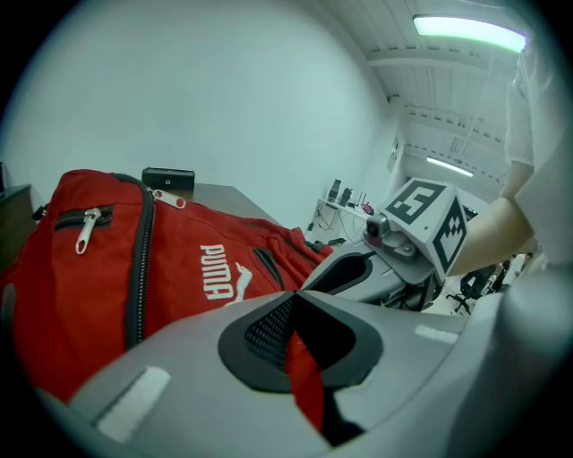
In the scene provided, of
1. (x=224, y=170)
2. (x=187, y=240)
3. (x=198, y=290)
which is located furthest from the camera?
(x=224, y=170)

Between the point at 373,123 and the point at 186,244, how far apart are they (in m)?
2.463

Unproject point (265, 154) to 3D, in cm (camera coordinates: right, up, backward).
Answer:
(-17.2, 53.6, -90.4)

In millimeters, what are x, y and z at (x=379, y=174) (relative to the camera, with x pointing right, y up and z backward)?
(1469, 868, -1891)

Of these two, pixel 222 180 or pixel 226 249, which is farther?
pixel 222 180

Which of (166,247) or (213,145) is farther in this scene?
(213,145)

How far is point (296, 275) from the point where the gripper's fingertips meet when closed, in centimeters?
12.1

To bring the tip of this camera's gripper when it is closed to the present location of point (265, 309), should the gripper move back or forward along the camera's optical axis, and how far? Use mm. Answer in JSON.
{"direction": "back", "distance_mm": 33}

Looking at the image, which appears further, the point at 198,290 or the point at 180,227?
the point at 180,227

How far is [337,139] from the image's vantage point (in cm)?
125.0

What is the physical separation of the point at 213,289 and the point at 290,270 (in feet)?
0.515

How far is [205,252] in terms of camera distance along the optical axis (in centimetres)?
11.7

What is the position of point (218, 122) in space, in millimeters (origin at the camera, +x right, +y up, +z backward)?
(-414, 626, -624)

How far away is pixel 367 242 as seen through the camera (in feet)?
0.501

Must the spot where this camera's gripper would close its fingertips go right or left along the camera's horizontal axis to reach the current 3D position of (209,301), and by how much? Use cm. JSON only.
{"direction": "left", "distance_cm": 6.6}

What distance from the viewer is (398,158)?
217.0 centimetres

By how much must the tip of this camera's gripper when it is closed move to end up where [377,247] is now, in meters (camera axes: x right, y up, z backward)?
(0.092, 0.031, -0.026)

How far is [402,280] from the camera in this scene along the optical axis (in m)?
0.091

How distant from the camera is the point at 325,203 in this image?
1.514 metres

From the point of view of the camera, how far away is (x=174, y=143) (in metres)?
0.540

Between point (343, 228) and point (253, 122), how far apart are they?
56.89 inches

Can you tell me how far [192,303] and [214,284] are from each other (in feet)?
0.075

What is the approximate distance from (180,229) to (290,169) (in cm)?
111.3

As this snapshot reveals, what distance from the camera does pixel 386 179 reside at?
6.961 feet

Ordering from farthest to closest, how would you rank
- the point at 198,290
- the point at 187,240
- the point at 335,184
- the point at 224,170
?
the point at 335,184 > the point at 224,170 > the point at 187,240 > the point at 198,290

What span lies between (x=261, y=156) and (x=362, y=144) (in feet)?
4.890

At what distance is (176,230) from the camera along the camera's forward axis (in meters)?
0.108
